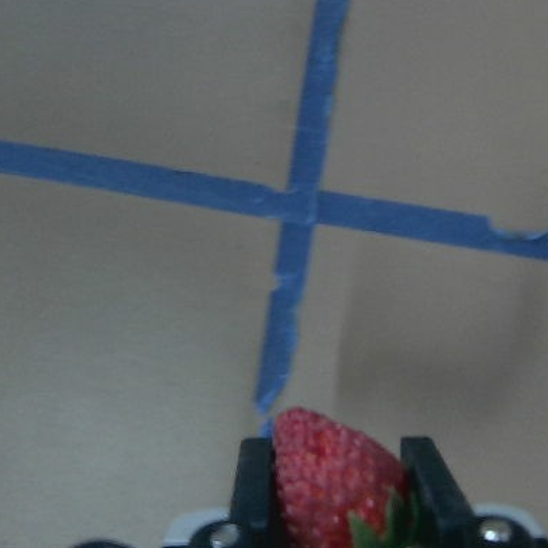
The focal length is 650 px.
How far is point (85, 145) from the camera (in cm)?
19.7
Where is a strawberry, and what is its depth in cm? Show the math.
Location: (347, 502)
Edge pixels: (276, 493), (412, 493)
Size in the image = 412 - 276 = 136 px
Real size ~ 2.8 cm
Distance = focal length * real size / size in the image = 650 * 2.8 / 136 = 13.4 cm
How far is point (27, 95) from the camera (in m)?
0.199
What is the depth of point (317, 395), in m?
0.193
